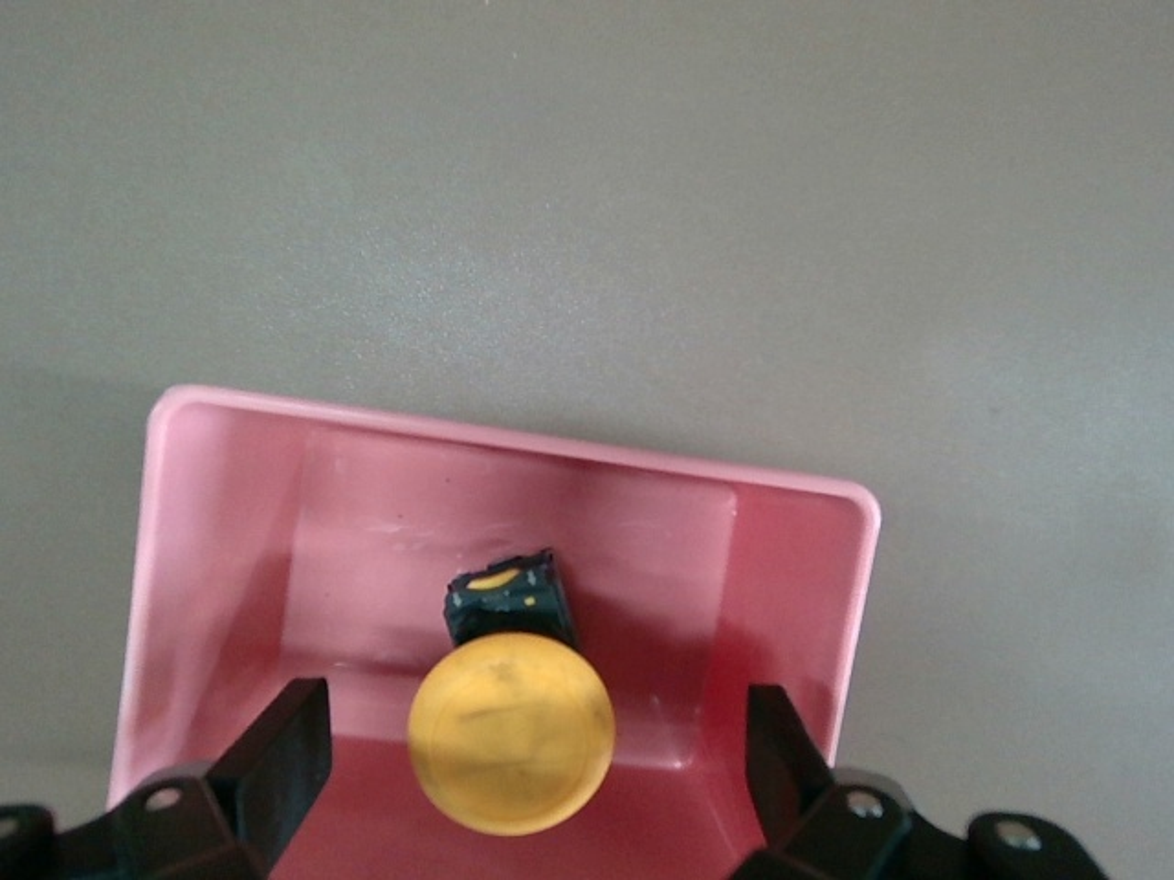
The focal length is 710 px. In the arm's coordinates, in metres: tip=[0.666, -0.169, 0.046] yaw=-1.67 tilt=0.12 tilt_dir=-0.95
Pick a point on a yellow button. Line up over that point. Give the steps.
Yellow button: pixel (512, 732)
Going straight down, the gripper lands at: (544, 701)
Gap right in the image ≈ -0.008 m
Gap up in the image ≈ 0.007 m (as if seen from straight overhead; perspective puts the point's pixel below the landing spot)
Image right, in the arm's axes = (cos(yaw), sin(yaw)) = (cos(-1.67), sin(-1.67)) = (-0.099, -0.995)
Image up, in the arm's axes = (-sin(yaw), cos(yaw)) = (0.995, -0.099)
Move = gap right × image right + gap up × image up = -0.008 × (-0.099, -0.995) + 0.007 × (0.995, -0.099) = (0.008, 0.007) m
Goal = tip + move = (0.666, -0.169) + (0.008, 0.007) = (0.674, -0.162) m
Distance to move = √(0.008² + 0.007²) = 0.011 m
Lined up already (within 0.02 m)? 0.011 < 0.02, so yes
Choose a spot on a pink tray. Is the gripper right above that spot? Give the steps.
Pink tray: pixel (221, 550)
Going straight down, the gripper lands at: (544, 701)
Gap right in the image ≈ -0.072 m
Gap up in the image ≈ 0.036 m
Image right, in the arm's axes = (cos(yaw), sin(yaw)) = (cos(-1.67), sin(-1.67)) = (-0.099, -0.995)
Image up, in the arm's axes = (-sin(yaw), cos(yaw)) = (0.995, -0.099)
Move = gap right × image right + gap up × image up = -0.072 × (-0.099, -0.995) + 0.036 × (0.995, -0.099) = (0.043, 0.068) m
Goal = tip + move = (0.666, -0.169) + (0.043, 0.068) = (0.709, -0.101) m
Distance to move = √(0.043² + 0.068²) = 0.080 m
Lined up (within 0.02 m)? 0.080 ≥ 0.02, so no
